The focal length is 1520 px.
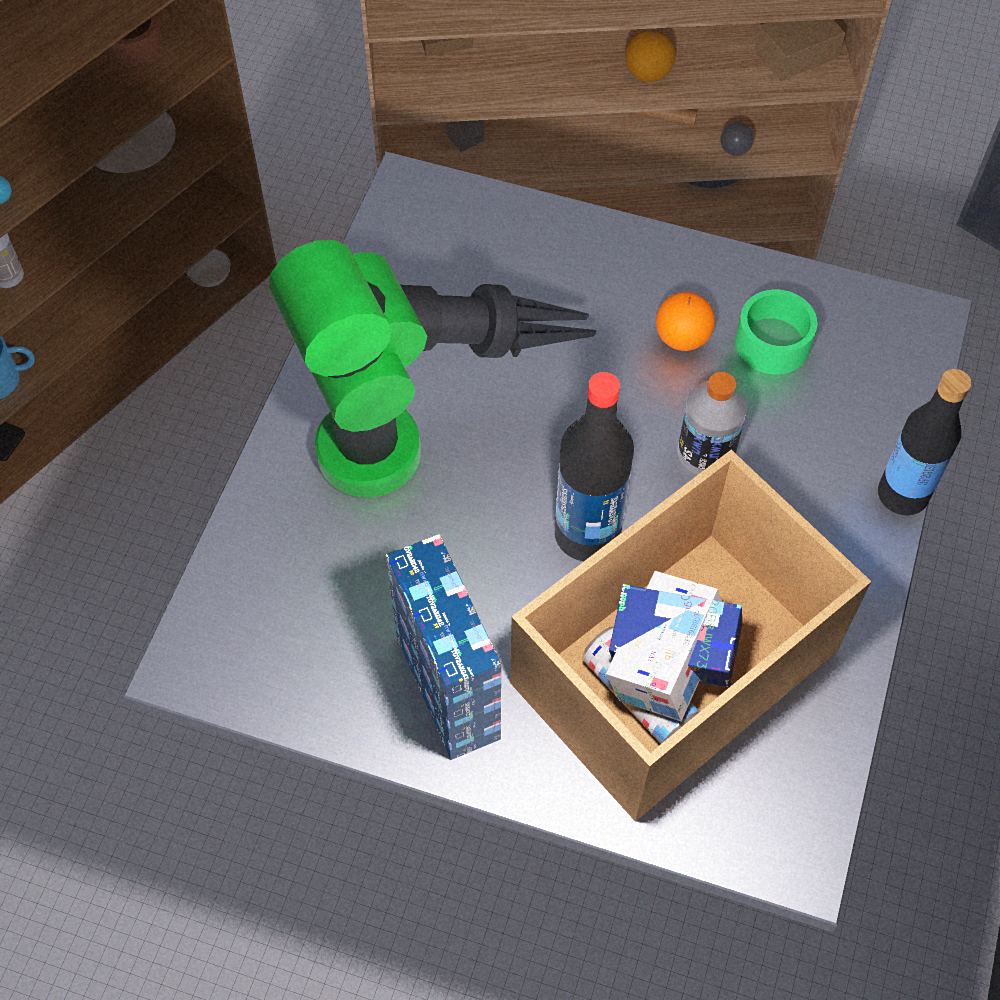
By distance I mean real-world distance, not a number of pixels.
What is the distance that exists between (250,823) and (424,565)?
1.041 metres

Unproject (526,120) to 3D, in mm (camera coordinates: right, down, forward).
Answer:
(46, -656, 2624)

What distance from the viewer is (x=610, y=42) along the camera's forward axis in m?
2.476

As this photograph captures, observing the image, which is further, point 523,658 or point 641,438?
point 641,438

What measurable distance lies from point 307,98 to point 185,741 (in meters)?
1.398

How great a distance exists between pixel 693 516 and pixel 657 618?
0.482ft

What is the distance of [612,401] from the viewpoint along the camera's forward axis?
1.472m

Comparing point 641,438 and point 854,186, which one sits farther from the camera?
point 854,186

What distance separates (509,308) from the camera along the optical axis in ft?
5.449

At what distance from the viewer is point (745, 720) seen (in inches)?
62.29

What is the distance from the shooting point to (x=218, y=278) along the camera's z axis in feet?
9.460

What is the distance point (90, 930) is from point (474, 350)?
3.828 feet

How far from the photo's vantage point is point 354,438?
168.6 cm

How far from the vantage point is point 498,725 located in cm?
156.9

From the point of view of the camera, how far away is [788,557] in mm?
1605

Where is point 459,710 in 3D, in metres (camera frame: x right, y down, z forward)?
(-0.040, 0.206, 1.487)

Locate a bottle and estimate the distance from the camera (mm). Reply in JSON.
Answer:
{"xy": [925, 447], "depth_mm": 1623}

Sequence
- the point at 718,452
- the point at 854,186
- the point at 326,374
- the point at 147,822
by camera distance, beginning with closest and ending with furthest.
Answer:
the point at 326,374
the point at 718,452
the point at 147,822
the point at 854,186
